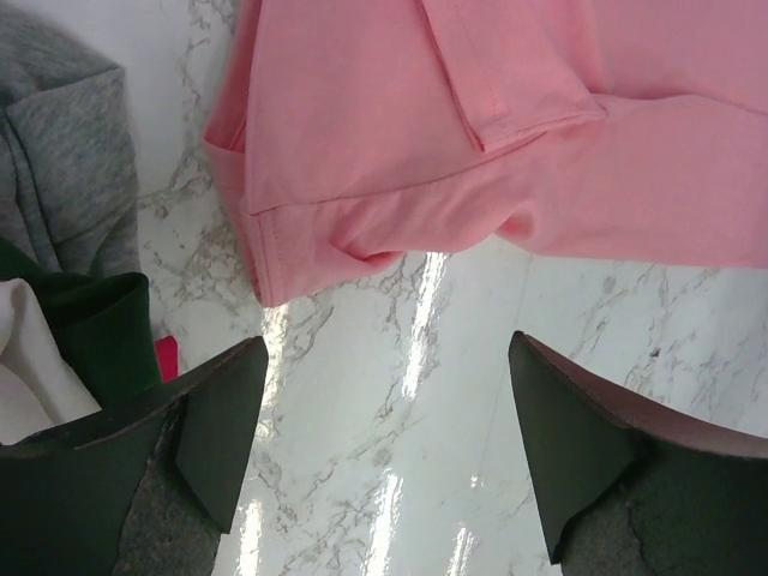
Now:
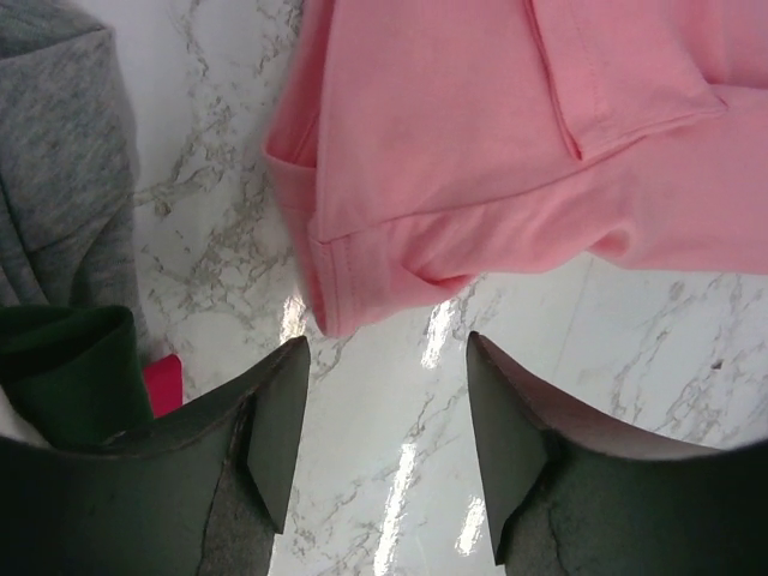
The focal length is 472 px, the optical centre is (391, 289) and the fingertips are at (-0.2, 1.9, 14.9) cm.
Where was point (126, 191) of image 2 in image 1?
[133, 195]
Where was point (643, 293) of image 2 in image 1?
[580, 286]
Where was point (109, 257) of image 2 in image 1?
[119, 249]
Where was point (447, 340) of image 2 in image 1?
[406, 326]
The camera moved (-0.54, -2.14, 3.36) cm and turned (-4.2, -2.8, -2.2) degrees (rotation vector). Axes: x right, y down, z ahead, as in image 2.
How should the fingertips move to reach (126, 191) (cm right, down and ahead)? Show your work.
Same point in image 1: (133, 195)
Lens distortion: small
Corrected for the turn = (133, 195) rotated by (4.2, 2.8, 2.2) degrees = (162, 152)
Shift in y = 152 - 191 = -39 px
Pixels from centre = 152 - 289 = -137 px
Depth = (focal length * move down - pixels from centre * move ahead) / shift = (472 * (-2.14) - (-137) * 3.36) / (-39) = (-1010.08 - (-460.32)) / (-39) = -549.76 / (-39) = 14.1 cm
Right of the camera = (x - centre x) * depth / focal length = (126 - 391) * 14.1 / 472 = -7.9 cm
Down from the camera = (y - centre y) * depth / focal length = (191 - 289) * 14.1 / 472 = -2.9 cm
From the fingertips = (right, down, depth) - fingertips = (-7.9, -2.9, 14.1) - (-0.2, 1.9, 14.9) = (-7.7, -4.8, -0.8) cm
Between the fingers? no
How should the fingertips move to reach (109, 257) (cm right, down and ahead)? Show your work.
Same point in image 1: (119, 249)
Lens distortion: small
Corrected for the turn = (119, 249) rotated by (4.2, 2.8, 2.2) degrees = (149, 206)
Shift in y = 206 - 257 = -51 px
Pixels from centre = 206 - 289 = -83 px
Depth = (focal length * move down - pixels from centre * move ahead) / shift = (472 * (-2.14) - (-83) * 3.36) / (-51) = (-1010.08 - (-278.88)) / (-51) = -731.2 / (-51) = 14.3 cm
Right of the camera = (x - centre x) * depth / focal length = (109 - 391) * 14.3 / 472 = -8.5 cm
Down from the camera = (y - centre y) * depth / focal length = (257 - 289) * 14.3 / 472 = -1.0 cm
From the fingertips = (right, down, depth) - fingertips = (-8.5, -1.0, 14.3) - (-0.2, 1.9, 14.9) = (-8.3, -2.9, -0.6) cm
Between the fingers? no
